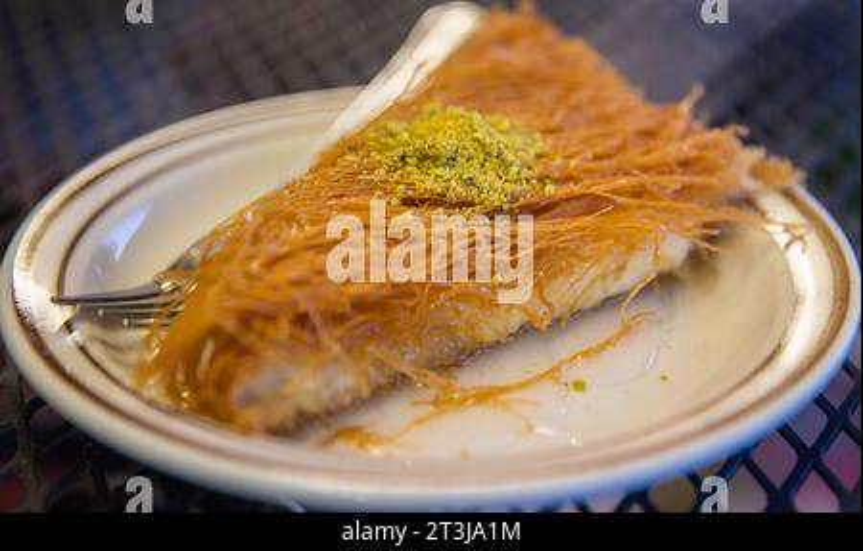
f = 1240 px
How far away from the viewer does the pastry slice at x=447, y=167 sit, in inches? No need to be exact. Roughly 10 inches
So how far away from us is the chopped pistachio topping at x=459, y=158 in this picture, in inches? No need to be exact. Roughly 10 inches
